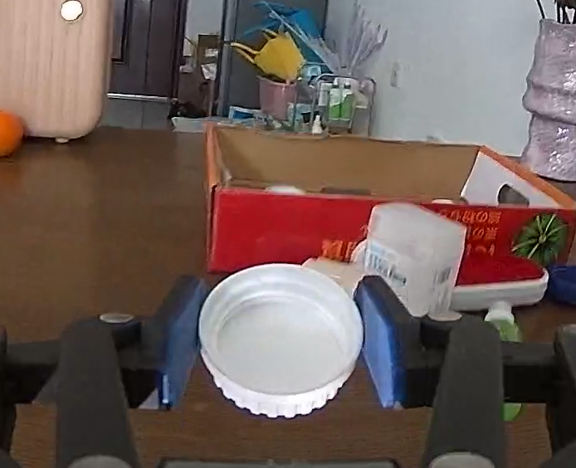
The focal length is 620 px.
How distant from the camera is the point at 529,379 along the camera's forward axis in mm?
98

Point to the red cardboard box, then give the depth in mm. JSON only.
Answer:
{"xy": [280, 229], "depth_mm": 487}

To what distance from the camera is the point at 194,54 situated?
175.27 inches

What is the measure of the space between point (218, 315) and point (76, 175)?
1.833ft

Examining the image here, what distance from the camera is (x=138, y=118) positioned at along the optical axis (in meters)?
4.18

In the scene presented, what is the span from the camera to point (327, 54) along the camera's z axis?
264.6 centimetres

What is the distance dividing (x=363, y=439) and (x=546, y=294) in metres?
0.26

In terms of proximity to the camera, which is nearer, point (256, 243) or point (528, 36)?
point (256, 243)

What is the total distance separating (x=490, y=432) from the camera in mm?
71

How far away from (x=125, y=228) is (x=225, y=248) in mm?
110

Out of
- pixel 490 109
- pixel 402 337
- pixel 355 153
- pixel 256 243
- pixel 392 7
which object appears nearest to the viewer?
pixel 402 337

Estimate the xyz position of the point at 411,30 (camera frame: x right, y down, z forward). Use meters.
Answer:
(0.430, -0.696, 2.037)

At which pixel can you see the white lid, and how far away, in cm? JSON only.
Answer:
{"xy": [281, 336], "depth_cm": 14.3}

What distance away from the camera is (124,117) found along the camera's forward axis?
163.17 inches

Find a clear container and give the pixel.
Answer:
(412, 257)

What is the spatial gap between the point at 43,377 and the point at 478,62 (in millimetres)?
1637

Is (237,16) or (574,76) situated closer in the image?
(574,76)

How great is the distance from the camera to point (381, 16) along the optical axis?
2350mm

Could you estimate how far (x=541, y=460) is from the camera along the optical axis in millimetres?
303

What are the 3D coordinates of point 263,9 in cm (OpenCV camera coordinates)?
(-12.0, -108.6, 288.1)
